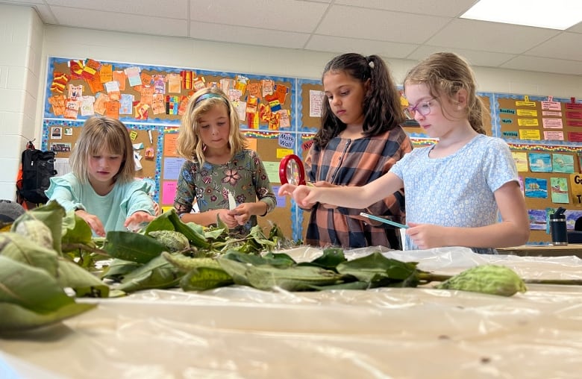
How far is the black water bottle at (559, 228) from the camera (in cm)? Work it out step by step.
Edge pixels: (558, 207), (561, 245)
Actual span: about 22.2 cm
Span in pixels = sqrt((561 - 558)^2 + (245 - 207)^2) = 38 px
Focal length: about 400 px
Distance from the camera = focal length * actual span / span in pixels = 400 * 22.2 / 38 = 233.7 cm
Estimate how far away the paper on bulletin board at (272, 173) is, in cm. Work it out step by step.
Edge pixels: (271, 161), (271, 182)
Actual span: about 15.9 cm
Span in pixels = 182 - 161 = 21 px
Distance from the camera = focal length * actual span / span in pixels = 400 * 15.9 / 21 = 302.9 cm
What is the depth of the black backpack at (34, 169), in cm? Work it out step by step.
Edge pixels: (32, 141), (20, 203)
Actual span: about 36.8 cm
Span in pixels = sqrt((32 - 20)^2 + (203 - 141)^2) = 63 px
Distance from the camera = focal length * actual span / span in pixels = 400 * 36.8 / 63 = 233.7 cm
